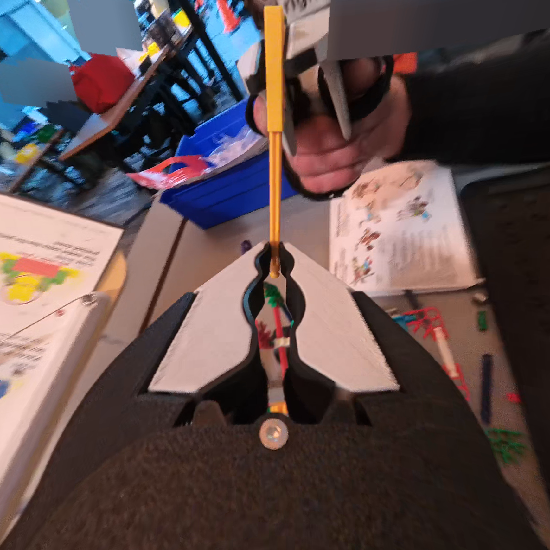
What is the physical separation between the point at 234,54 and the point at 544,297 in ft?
15.734

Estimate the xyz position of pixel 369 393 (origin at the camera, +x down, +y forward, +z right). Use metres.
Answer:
(0.029, 0.063, 0.023)

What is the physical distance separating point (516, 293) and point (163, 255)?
22.43 inches

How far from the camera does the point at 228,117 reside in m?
0.521

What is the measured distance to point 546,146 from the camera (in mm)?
230

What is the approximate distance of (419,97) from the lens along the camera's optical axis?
219 mm

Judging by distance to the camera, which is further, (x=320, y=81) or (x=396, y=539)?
(x=320, y=81)

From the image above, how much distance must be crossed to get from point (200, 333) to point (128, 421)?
0.090ft

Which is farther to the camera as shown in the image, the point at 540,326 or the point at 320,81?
the point at 540,326

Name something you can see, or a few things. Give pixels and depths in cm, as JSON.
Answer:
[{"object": "white stand", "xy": [25, 294], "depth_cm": 24.6}, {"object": "yellow rod", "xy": [274, 195], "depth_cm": 12.3}, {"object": "black mat", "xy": [535, 261], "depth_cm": 22.3}, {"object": "printed booklet", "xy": [397, 228], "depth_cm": 30.6}, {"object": "blue bin", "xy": [226, 189], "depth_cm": 42.8}, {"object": "colourful rod-and-connector model", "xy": [279, 332], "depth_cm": 30.5}]

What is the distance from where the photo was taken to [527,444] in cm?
19.1

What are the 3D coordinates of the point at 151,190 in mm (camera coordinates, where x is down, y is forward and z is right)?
(-802, 2436, -1179)

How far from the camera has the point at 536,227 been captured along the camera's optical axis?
0.235 meters

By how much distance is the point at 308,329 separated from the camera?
0.262 feet

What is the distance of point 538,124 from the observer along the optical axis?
0.217 m

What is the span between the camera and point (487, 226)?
0.841 feet

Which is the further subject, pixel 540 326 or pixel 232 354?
pixel 540 326

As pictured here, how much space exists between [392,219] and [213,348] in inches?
12.02
